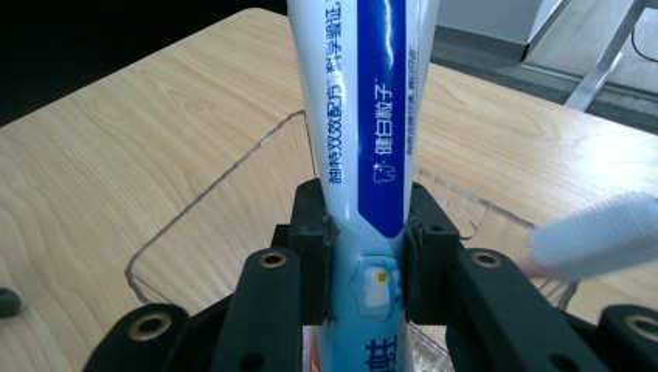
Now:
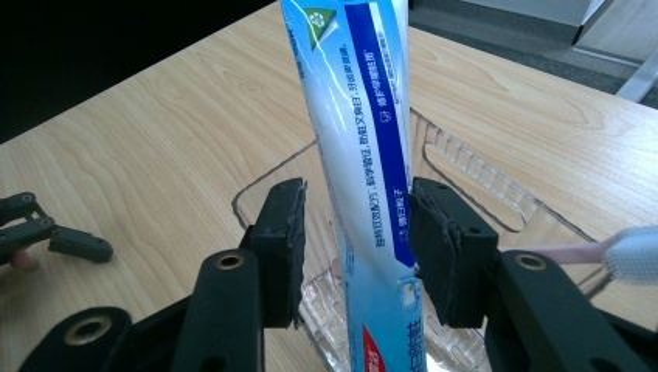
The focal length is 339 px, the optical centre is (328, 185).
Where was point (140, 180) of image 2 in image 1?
[66, 213]
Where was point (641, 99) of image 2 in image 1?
[586, 111]
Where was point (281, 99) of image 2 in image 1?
[231, 118]
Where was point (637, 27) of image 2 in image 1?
[574, 46]
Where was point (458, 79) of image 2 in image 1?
hidden
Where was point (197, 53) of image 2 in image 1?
[141, 71]
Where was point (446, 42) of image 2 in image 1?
hidden
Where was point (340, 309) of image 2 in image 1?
hidden
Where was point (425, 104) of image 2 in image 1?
hidden
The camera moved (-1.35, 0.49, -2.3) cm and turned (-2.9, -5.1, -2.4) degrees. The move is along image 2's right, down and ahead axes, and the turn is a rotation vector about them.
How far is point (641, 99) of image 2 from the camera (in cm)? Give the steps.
Match in image 1: (586, 111)
Lens distortion: small
Corrected for the turn = (586, 111) rotated by (2.9, 5.1, 2.4) degrees = (645, 99)
Parallax in x = 645 - 641 = 4 px, too small to triangulate
Depth by eye ≈ 105.5 cm
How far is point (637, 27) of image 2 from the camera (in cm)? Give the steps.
Match in image 1: (574, 46)
Lens distortion: small
Corrected for the turn = (574, 46) rotated by (2.9, 5.1, 2.4) degrees = (637, 26)
Parallax in y = 26 - 27 = -1 px, too small to triangulate
Depth by eye ≈ 127.8 cm
